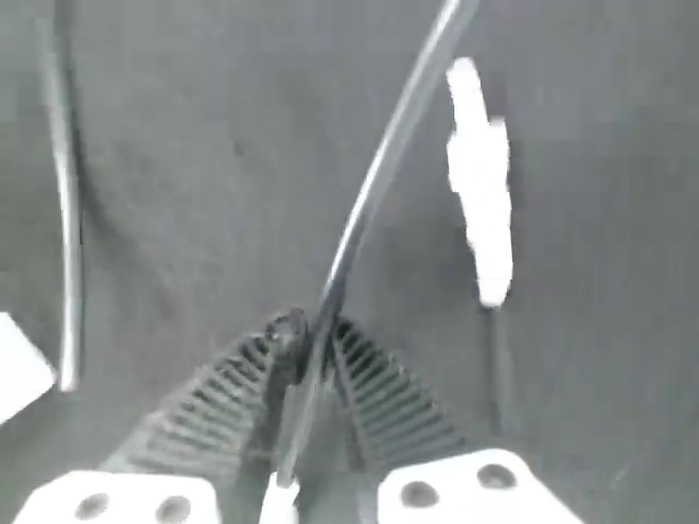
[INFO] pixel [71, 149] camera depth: 15.1 centimetres
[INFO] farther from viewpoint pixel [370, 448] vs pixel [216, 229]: Pixel [216, 229]
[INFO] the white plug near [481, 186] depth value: 14.7 centimetres
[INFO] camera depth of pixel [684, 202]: 14.6 centimetres
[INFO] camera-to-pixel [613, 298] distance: 15.3 centimetres
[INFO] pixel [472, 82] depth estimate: 14.2 centimetres
